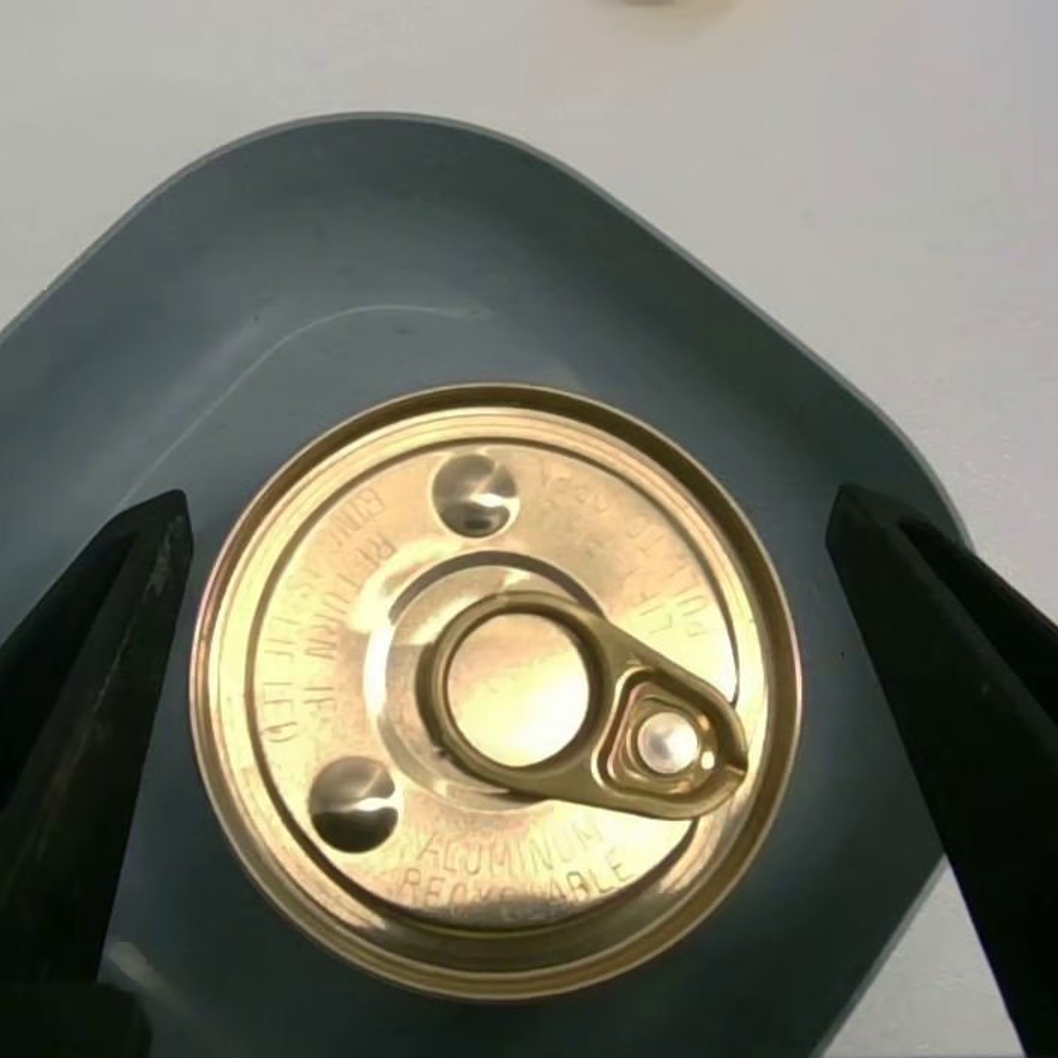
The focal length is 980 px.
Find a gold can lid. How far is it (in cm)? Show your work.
Location: (497, 673)
Opposite edges: (495, 385), (495, 998)
Size in the image = 998 − 385 = 613 px
True size ≈ 6.9 cm
Distance from the camera = focal length × true size / size in the image = 980 × 6.9 / 613 = 11.0 cm
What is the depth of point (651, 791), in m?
0.109
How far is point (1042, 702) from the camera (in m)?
0.087
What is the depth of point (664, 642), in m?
0.114
